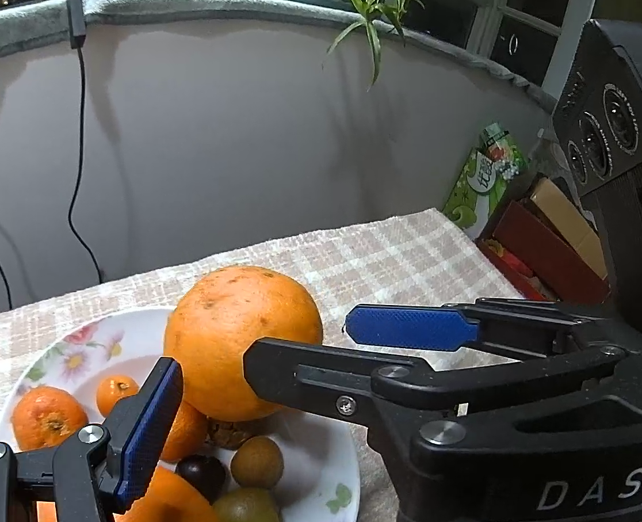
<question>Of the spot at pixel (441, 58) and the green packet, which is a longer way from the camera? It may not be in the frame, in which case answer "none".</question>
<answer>The green packet.</answer>
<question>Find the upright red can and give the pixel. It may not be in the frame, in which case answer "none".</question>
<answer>none</answer>
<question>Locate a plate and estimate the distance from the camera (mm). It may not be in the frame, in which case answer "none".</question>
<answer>(331, 442), 159 mm</answer>
